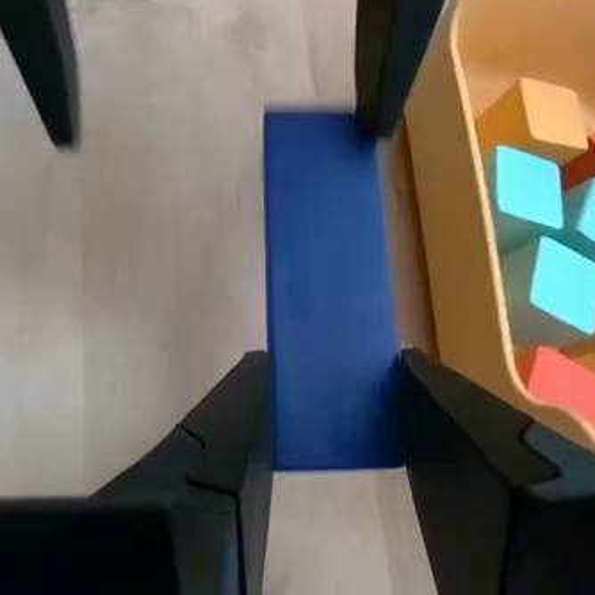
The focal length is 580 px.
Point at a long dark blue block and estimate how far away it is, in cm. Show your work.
Location: (332, 328)
Edges: (326, 113), (337, 467)
Span in the image = √((337 − 326)² + (467 − 113)²) = 354 px
Physical span ≈ 7.3 cm
Distance from the camera = focal length × physical span ÷ span in the image = 580 × 7.3 ÷ 354 = 12.0 cm
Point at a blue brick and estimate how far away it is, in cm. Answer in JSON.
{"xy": [553, 280], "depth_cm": 20.7}
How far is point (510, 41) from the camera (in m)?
0.252
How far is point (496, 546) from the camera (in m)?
0.062
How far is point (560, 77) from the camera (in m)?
0.273
